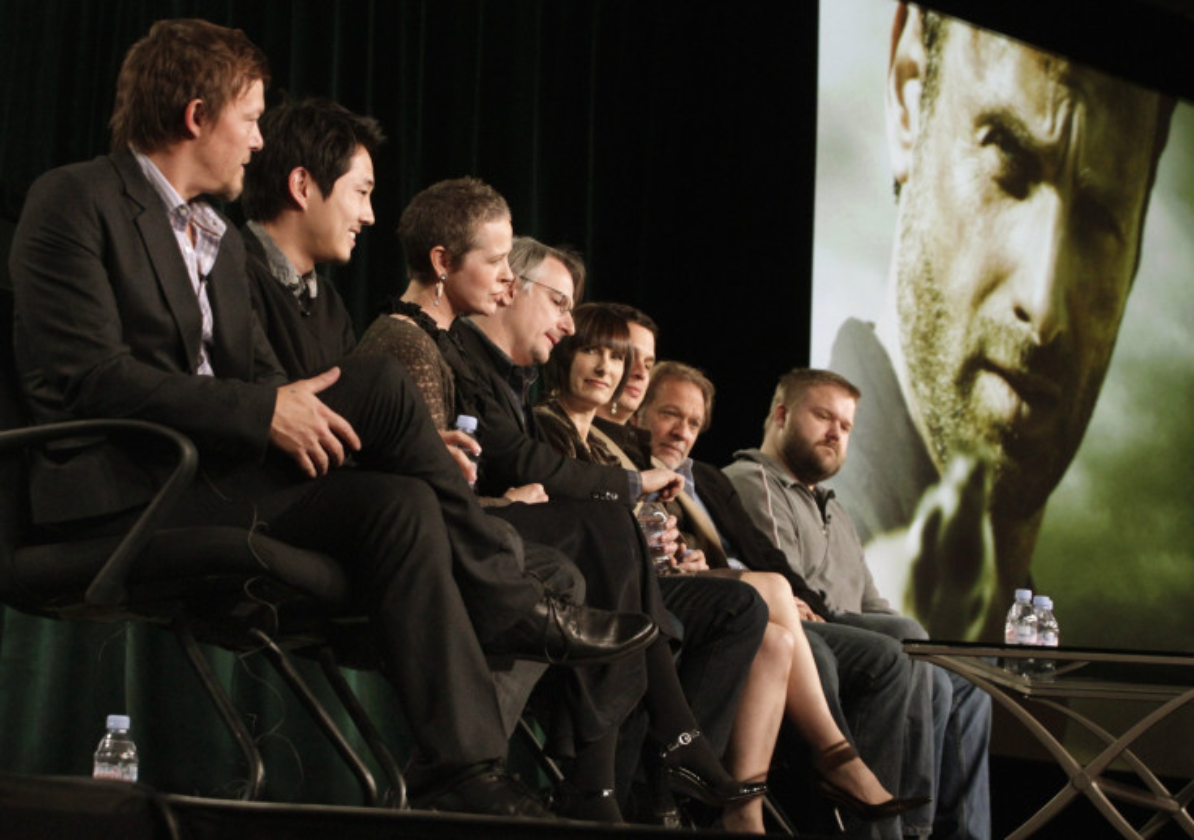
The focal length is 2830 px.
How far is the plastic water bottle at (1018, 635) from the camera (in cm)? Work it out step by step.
Opposite edges: (1022, 588), (1020, 674)
True size ≈ 27.6 cm
Size in pixels = √((1022 − 1020)² + (674 − 588)²) = 86 px
Distance = focal length × true size / size in pixels = 2830 × 27.6 / 86 = 908.2 cm
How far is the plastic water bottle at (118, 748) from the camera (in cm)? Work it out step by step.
Opposite edges: (116, 714), (116, 780)
True size ≈ 16.9 cm
Size in pixels = 780 − 714 = 66 px
Distance = focal length × true size / size in pixels = 2830 × 16.9 / 66 = 724.7 cm
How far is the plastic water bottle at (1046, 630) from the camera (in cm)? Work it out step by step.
Opposite edges: (1045, 596), (1049, 674)
True size ≈ 26.1 cm
Size in pixels = √((1049 − 1045)² + (674 − 596)²) = 78 px
Distance = focal length × true size / size in pixels = 2830 × 26.1 / 78 = 947.0 cm
